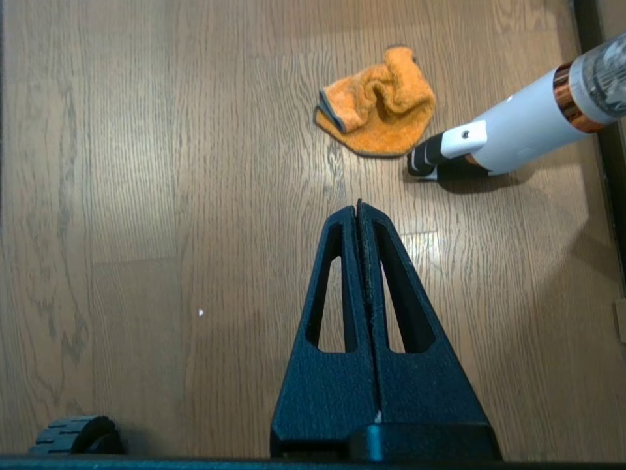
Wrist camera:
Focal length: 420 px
**depth of the cloth
Measure in inches.**
24.4 in

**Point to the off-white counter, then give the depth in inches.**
not in the image

